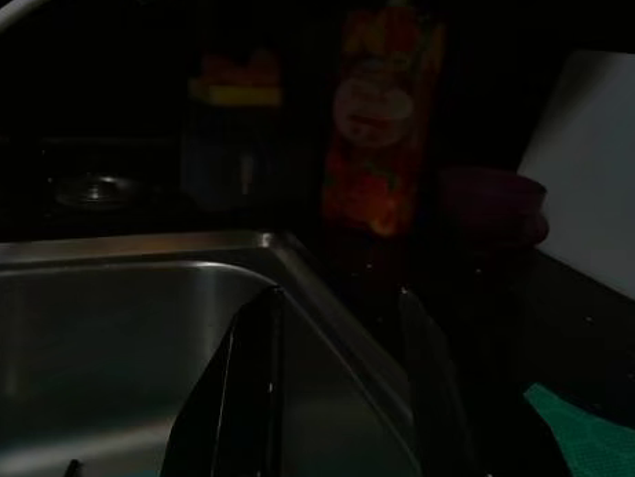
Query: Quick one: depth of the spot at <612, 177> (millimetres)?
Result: 490 millimetres.
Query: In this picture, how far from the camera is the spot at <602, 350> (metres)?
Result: 0.385 metres.
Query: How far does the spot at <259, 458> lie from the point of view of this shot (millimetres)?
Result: 68 millimetres.
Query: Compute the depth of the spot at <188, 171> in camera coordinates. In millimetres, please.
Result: 537 millimetres.
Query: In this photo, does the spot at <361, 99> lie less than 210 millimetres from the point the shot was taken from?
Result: No.
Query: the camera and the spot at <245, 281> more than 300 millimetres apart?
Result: Yes.
